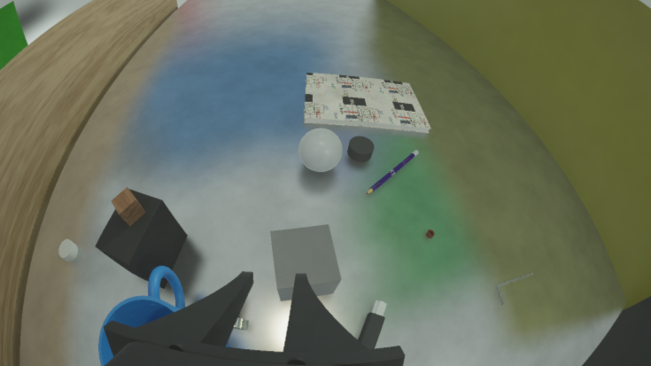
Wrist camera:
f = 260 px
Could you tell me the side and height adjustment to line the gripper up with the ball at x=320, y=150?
Right 3.4 cm, up 9.2 cm.

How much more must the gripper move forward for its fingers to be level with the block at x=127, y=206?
4.4 cm.

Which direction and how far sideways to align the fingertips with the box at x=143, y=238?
Left 12.8 cm.

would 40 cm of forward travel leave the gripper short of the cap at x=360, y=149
No.

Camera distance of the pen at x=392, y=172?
35.2 cm.

